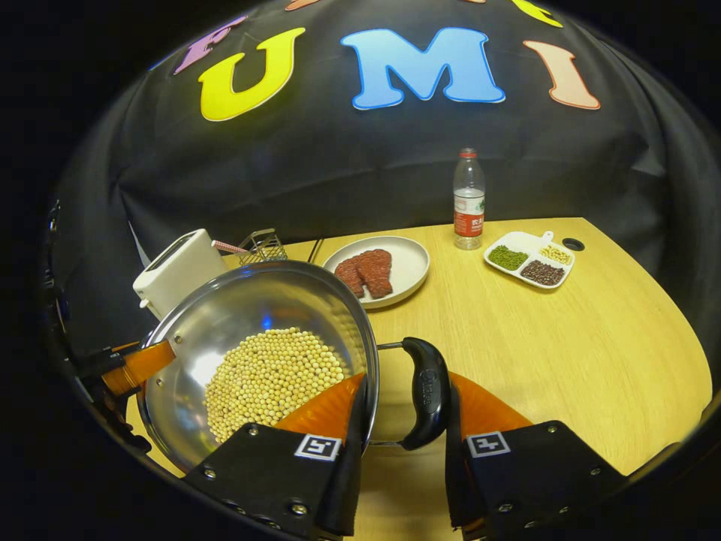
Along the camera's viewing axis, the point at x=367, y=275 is 43.2 cm out.
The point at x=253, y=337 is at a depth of 24.4 cm.
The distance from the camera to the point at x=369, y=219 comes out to 60.1 cm.
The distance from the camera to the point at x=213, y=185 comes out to 57.1 cm.
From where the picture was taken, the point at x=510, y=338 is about 26.7 cm away.
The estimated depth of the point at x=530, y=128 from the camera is 36.0 cm.
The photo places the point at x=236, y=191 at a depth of 58.0 cm.
